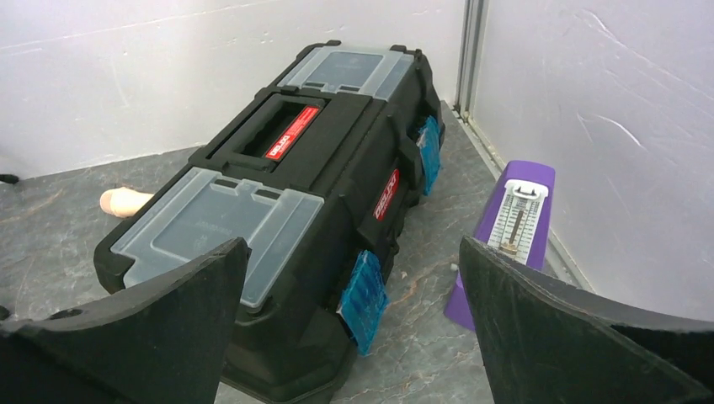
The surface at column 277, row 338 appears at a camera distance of 245 mm.
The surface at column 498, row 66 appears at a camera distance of 595 mm.
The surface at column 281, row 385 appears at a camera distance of 276 mm.
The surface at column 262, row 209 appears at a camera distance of 294 mm.
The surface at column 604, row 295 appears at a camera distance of 448 mm.
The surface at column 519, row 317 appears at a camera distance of 95 mm.
